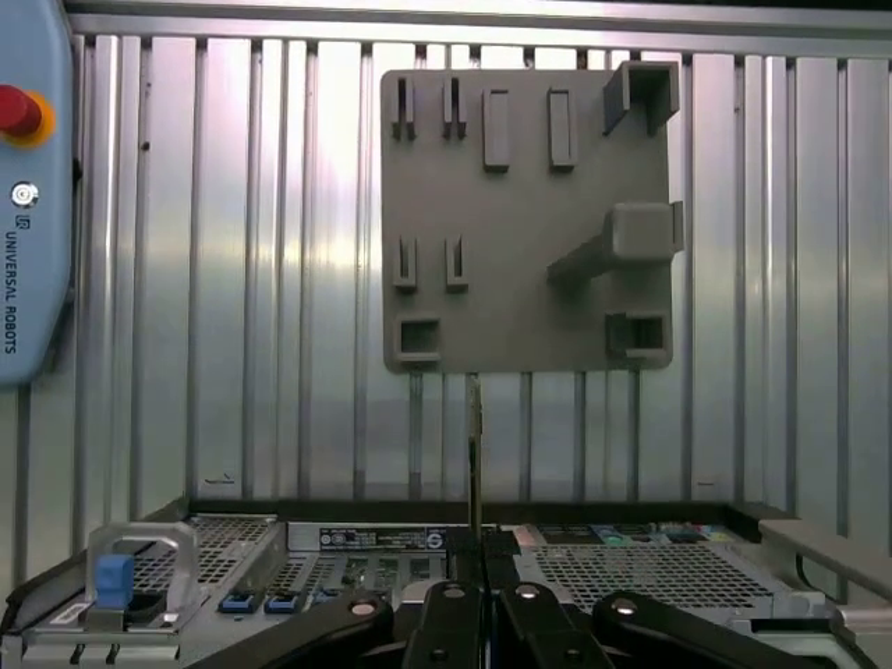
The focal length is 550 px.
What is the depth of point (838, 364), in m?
0.407
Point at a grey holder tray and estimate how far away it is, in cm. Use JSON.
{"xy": [531, 226], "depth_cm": 39.4}
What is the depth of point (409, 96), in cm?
37.1
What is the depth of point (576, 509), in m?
0.381
